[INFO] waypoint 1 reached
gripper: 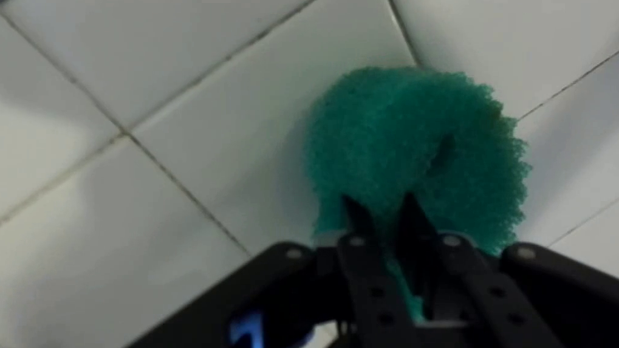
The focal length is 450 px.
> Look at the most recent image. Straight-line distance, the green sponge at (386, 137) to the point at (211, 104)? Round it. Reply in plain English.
The green sponge at (386, 137) and the point at (211, 104) sit about 7 cm from each other.
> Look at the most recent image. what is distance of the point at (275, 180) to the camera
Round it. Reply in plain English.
The distance between the lens and the point at (275, 180) is 20 cm.
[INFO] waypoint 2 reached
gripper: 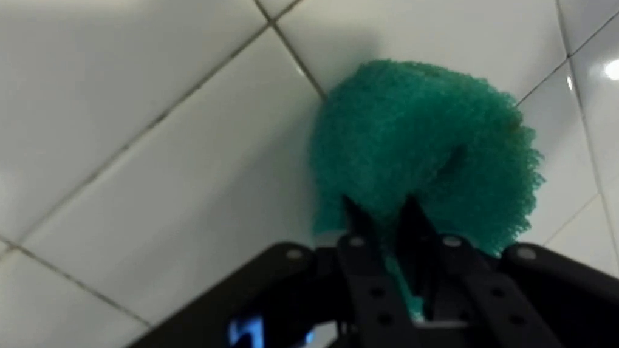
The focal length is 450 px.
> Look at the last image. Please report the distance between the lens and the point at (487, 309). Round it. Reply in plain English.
In camera coordinates, the point at (487, 309) has a depth of 9 cm.
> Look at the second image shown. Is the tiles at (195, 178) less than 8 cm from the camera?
Nope.
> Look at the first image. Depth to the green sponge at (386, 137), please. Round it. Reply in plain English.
The distance from the camera to the green sponge at (386, 137) comes out to 16 cm.
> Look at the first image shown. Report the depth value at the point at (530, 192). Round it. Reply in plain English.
From where the picture was taken, the point at (530, 192) is about 26 cm away.
